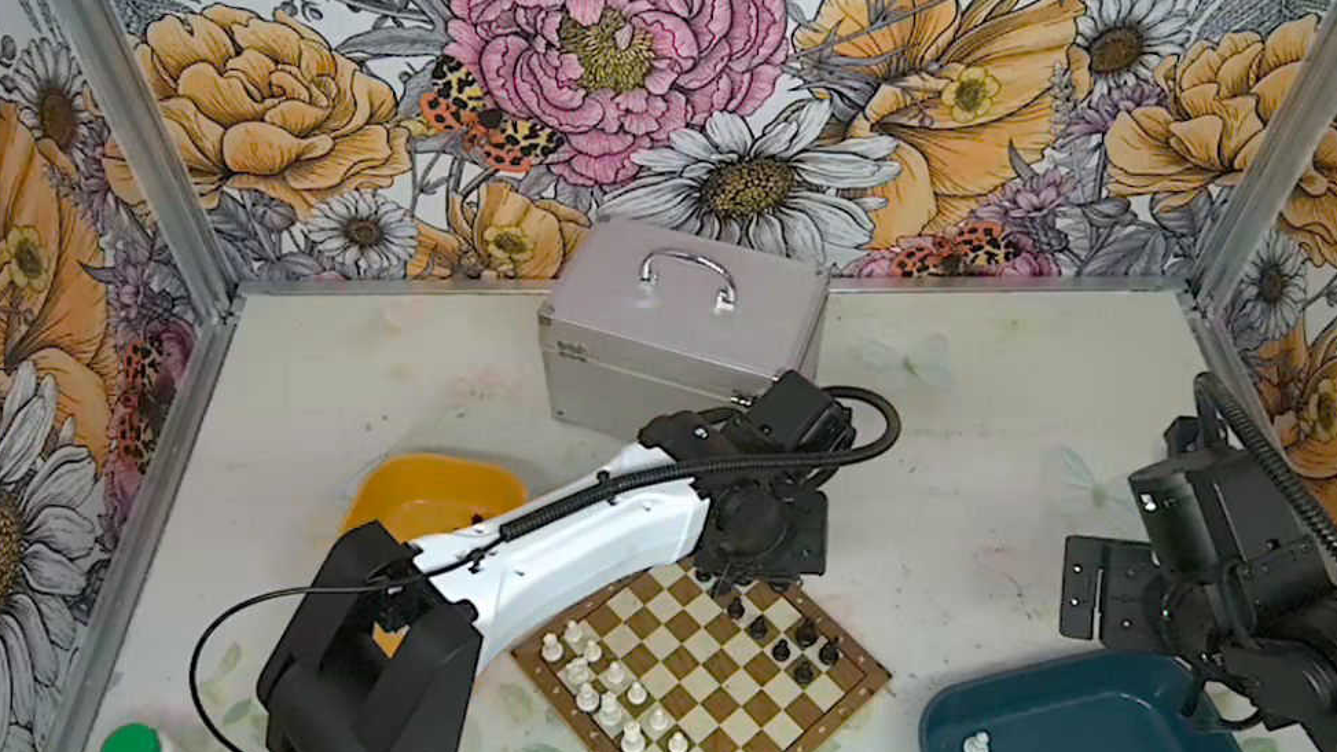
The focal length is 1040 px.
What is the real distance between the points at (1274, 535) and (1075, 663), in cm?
39.9
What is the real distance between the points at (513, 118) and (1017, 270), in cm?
64.1
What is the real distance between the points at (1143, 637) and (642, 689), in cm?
41.6
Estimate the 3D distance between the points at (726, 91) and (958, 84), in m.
0.242
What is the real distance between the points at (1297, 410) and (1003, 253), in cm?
36.1
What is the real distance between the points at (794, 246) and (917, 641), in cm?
50.4
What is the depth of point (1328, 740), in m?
0.482
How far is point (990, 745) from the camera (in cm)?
87.4
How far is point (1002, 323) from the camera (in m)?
1.227
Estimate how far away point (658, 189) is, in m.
1.186
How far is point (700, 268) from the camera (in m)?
0.999
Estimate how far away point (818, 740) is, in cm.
88.1
